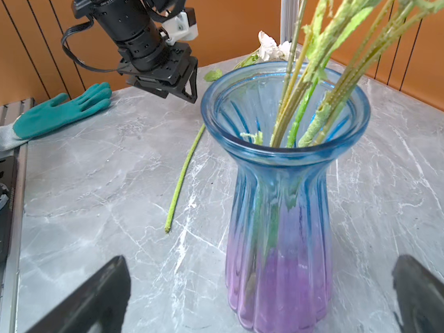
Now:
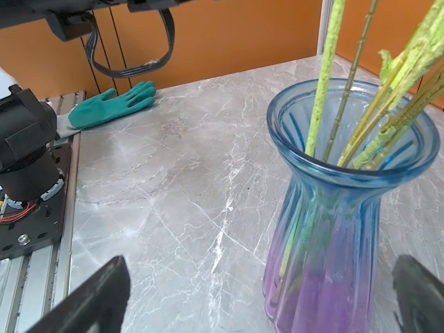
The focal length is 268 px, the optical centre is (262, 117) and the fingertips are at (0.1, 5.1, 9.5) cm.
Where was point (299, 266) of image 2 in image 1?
[254, 252]
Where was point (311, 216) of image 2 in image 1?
[257, 201]
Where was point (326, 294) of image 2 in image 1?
[283, 276]
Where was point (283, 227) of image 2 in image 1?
[236, 216]
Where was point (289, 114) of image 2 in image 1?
[230, 101]
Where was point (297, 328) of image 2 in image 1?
[259, 315]
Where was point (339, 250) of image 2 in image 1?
[289, 230]
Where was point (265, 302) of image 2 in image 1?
[228, 294]
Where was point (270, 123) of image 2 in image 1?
[205, 111]
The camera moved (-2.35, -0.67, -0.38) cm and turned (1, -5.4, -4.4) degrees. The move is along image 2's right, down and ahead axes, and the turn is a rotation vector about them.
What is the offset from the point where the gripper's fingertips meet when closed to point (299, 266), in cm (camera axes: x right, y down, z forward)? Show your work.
In image 1: (254, 252)
Lens distortion: small
Corrected for the turn = (254, 252) rotated by (-1, 5.4, 4.4) degrees = (269, 258)
Disparity in x = 269 - 299 = -30 px
Pixels from centre = 269 - 262 = 7 px
Depth = (focal length * move right - pixels from centre * move ahead) / disparity = (268 * (-2.35) - 7 * (-0.38)) / (-30) = (-629.8 - (-2.66)) / (-30) = -627.14 / (-30) = 20.9 cm
Right of the camera ~ 3.0 cm
Down from the camera ~ 10.8 cm
Offset = (right, down, depth) - fingertips = (3.0, 10.8, 20.9) - (0.1, 5.1, 9.5) = (2.9, 5.7, 11.4) cm
Between the fingers? no
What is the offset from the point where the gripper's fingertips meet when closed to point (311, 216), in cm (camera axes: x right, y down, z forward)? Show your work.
In image 1: (257, 201)
Lens distortion: small
Corrected for the turn = (257, 201) rotated by (-1, 5.4, 4.4) degrees = (276, 207)
Disparity in x = 276 - 311 = -35 px
Pixels from centre = 276 - 262 = 14 px
Depth = (focal length * move right - pixels from centre * move ahead) / disparity = (268 * (-2.35) - 14 * (-0.38)) / (-35) = (-629.8 - (-5.32)) / (-35) = -624.48 / (-35) = 17.8 cm
Right of the camera ~ 3.3 cm
Down from the camera ~ 6.2 cm
Offset = (right, down, depth) - fingertips = (3.3, 6.2, 17.8) - (0.1, 5.1, 9.5) = (3.2, 1.1, 8.3) cm
Between the fingers? no
